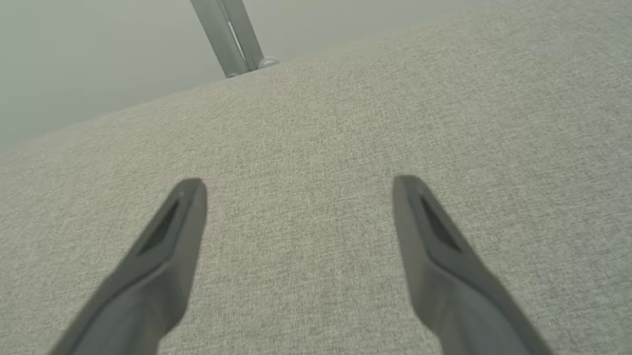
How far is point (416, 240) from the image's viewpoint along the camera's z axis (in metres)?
0.091

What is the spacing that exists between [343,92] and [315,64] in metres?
0.081

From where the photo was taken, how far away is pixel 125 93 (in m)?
0.778

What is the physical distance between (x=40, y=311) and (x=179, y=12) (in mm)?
556

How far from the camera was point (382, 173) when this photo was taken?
0.264 metres

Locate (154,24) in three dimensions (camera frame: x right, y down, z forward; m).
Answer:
(-0.252, -0.239, 0.706)

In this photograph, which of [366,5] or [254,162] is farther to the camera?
[366,5]

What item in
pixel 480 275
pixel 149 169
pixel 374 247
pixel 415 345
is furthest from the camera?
pixel 149 169

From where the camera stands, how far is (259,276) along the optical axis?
0.232 metres

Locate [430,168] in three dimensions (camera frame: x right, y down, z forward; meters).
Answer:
(0.061, -0.005, 0.257)

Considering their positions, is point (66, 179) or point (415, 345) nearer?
point (415, 345)

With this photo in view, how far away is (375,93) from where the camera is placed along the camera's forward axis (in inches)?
13.10

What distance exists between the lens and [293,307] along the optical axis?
0.702ft

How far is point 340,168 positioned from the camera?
0.276 metres

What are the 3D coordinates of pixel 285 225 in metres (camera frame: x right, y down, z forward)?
(-0.017, 0.026, 0.253)

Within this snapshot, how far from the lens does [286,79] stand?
0.401 meters

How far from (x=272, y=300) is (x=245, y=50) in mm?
602

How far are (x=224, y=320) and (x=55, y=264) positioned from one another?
133mm

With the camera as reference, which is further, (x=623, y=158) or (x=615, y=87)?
(x=615, y=87)

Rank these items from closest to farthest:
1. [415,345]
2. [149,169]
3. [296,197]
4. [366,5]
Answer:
[415,345] < [296,197] < [149,169] < [366,5]

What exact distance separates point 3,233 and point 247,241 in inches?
8.02

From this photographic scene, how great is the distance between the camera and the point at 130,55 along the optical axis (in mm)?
736
